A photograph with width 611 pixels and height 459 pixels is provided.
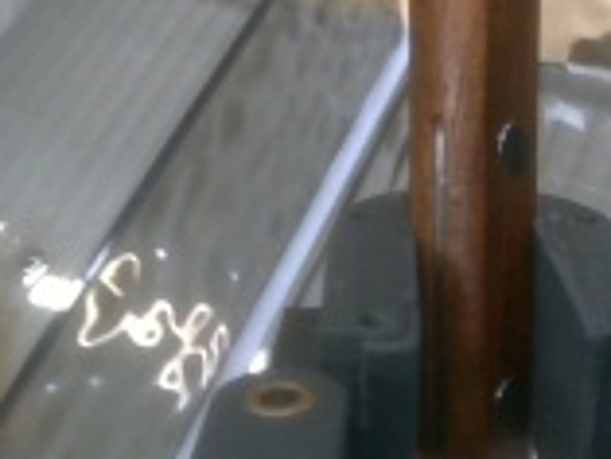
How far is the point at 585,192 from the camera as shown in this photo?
243 millimetres

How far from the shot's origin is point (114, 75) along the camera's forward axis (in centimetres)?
30.9

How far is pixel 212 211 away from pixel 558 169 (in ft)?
0.35

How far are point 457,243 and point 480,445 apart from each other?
0.070 ft

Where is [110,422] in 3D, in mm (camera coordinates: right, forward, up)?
(-44, 199, -44)

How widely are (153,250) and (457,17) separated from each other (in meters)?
0.13

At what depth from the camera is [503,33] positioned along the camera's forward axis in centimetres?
7.4

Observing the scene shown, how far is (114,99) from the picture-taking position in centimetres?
30.3

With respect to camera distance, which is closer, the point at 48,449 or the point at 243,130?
the point at 48,449

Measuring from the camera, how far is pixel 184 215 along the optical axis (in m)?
0.20

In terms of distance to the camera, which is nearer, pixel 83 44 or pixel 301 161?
pixel 301 161

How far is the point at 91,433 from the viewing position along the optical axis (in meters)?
0.19

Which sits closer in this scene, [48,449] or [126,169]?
[48,449]

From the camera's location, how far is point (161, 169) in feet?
0.61

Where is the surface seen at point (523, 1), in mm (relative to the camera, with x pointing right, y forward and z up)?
(20, 75, 21)

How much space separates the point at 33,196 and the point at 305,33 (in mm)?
117

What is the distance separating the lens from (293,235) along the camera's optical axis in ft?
0.84

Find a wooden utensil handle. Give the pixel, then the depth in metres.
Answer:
[472,33], 0.073 metres
